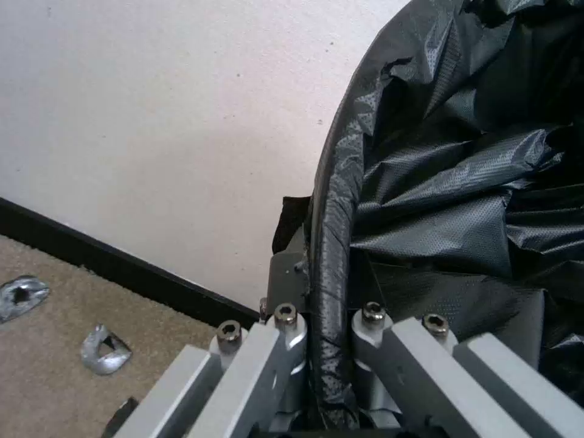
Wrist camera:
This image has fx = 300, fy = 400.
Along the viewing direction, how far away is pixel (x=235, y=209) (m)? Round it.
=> Roughly 0.44 metres from the viewpoint.
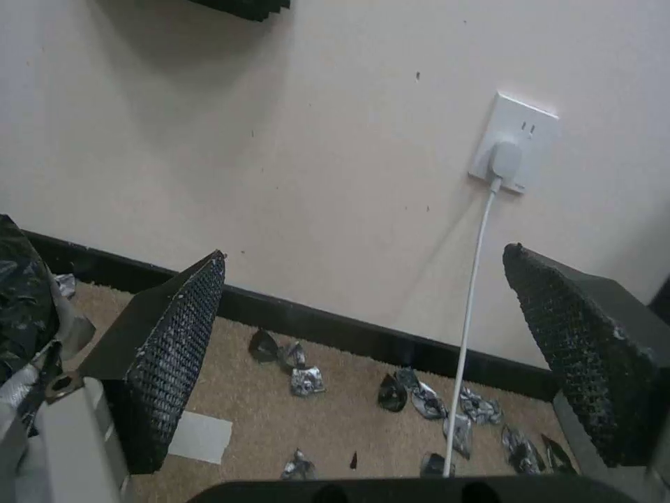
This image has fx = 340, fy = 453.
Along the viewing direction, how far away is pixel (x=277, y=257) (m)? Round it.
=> Roughly 0.59 metres from the viewpoint.
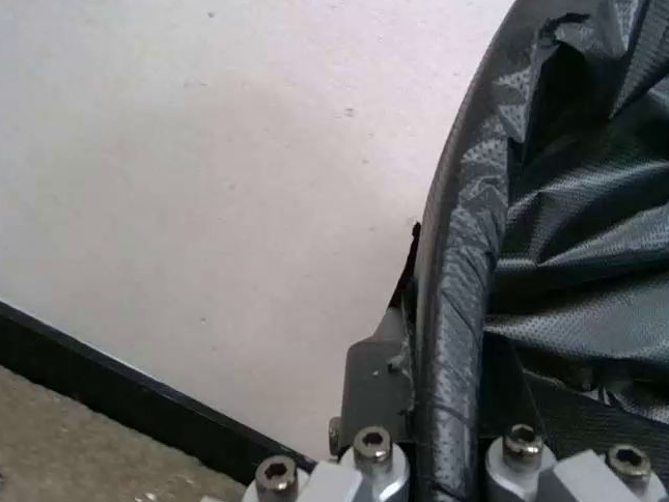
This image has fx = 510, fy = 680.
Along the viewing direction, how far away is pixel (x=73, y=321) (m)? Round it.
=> Roughly 0.50 metres from the viewpoint.
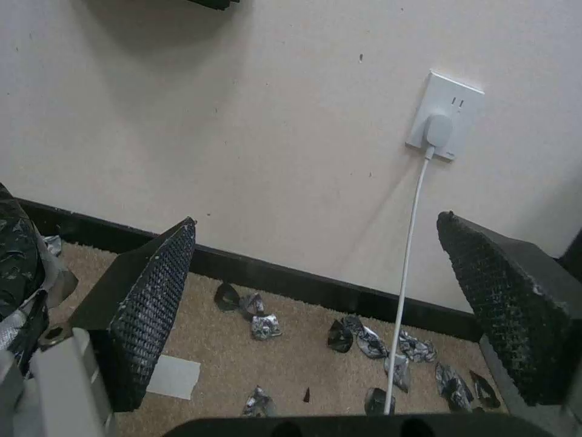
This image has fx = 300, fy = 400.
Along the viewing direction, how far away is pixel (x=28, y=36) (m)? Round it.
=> Roughly 0.45 metres from the viewpoint.
